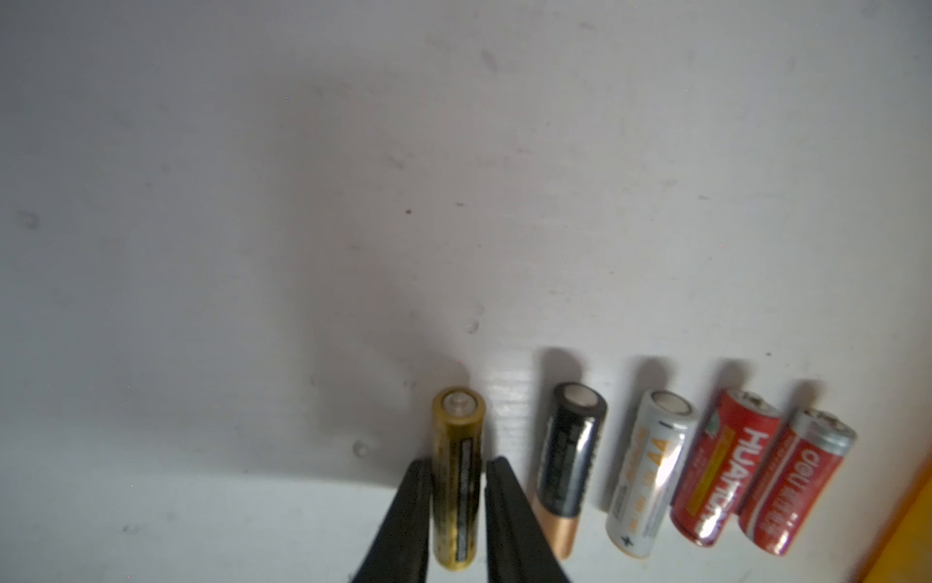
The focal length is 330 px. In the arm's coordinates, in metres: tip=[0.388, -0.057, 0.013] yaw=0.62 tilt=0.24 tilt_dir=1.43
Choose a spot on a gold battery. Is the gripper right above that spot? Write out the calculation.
Gold battery: pixel (458, 454)
Going straight down, the gripper lands at: (462, 471)
Gap right in the picture ≈ -0.003 m
Gap up in the picture ≈ 0.016 m
Picture right, in the arm's axes = (cos(yaw), sin(yaw)) = (cos(0.62), sin(0.62)) = (0.814, 0.581)
Picture up, in the arm's axes = (-sin(yaw), cos(yaw)) = (-0.581, 0.814)
Move = gap right × picture right + gap up × picture up = -0.003 × (0.814, 0.581) + 0.016 × (-0.581, 0.814) = (-0.012, 0.011) m
New position = tip + move = (0.388, -0.057) + (-0.012, 0.011) = (0.376, -0.046) m
Length of the move = √((-0.012)² + 0.011²) = 0.016 m
Lined up (within 0.02 m)? 0.016 < 0.02, so yes
